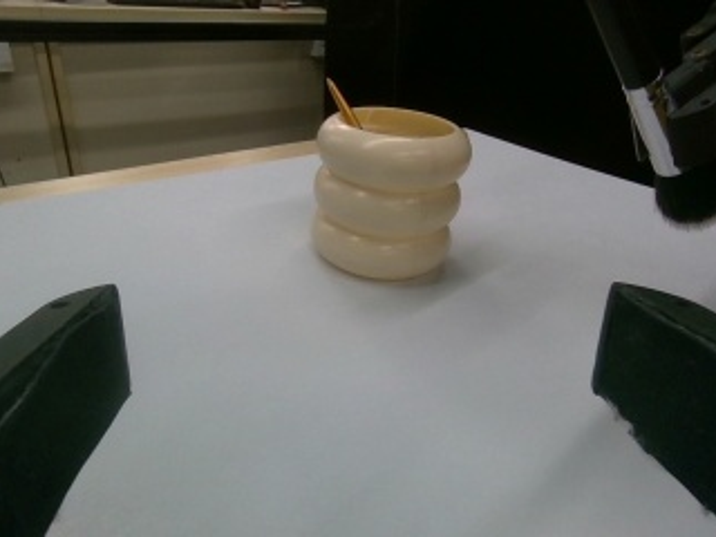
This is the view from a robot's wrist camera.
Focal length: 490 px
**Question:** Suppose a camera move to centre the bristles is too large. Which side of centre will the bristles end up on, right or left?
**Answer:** Left.

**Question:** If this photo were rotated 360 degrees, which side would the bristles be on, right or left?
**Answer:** Right.

